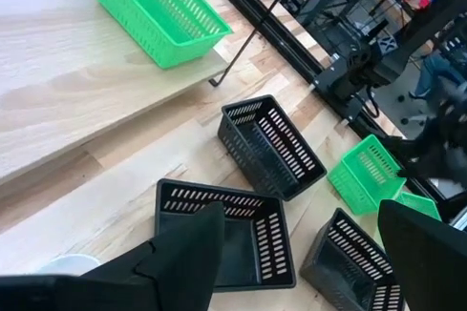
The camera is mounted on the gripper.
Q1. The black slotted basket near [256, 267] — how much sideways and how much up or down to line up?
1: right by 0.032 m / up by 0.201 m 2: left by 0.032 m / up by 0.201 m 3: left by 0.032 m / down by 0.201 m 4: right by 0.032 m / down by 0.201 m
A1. 3

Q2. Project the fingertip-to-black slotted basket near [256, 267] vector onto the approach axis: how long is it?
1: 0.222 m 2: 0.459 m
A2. 1

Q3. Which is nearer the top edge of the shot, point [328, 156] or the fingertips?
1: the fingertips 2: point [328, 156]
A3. 2

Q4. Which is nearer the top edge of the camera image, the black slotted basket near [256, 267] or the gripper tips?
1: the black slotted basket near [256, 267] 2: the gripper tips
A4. 2

